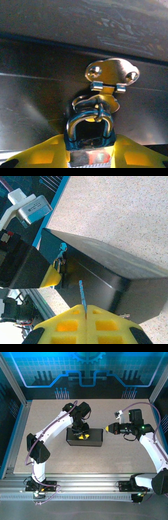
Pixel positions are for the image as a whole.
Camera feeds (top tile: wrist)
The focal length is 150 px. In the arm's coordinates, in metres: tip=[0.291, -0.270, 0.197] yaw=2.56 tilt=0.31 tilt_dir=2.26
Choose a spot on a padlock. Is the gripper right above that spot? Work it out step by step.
Padlock: at (87, 157)
Going straight down, the gripper lands at: (89, 143)
Offset right in the picture ~ -0.003 m
Offset up in the picture ~ -0.002 m
Picture right, in the arm's axes = (cos(yaw), sin(yaw)) = (cos(2.56), sin(2.56)) = (-0.836, 0.549)
Picture up, in the arm's axes = (-sin(yaw), cos(yaw)) = (-0.549, -0.836)
Move = offset right * picture right + offset up * picture up = -0.003 * (-0.836, 0.549) + (-0.002) * (-0.549, -0.836) = (0.004, 0.000) m
New position = tip + move = (0.291, -0.270) + (0.004, 0.000) = (0.295, -0.270) m
Length of the move = sqrt(0.004**2 + 0.000**2) = 0.004 m
Lined up (within 0.02 m)? 0.004 < 0.02, so yes
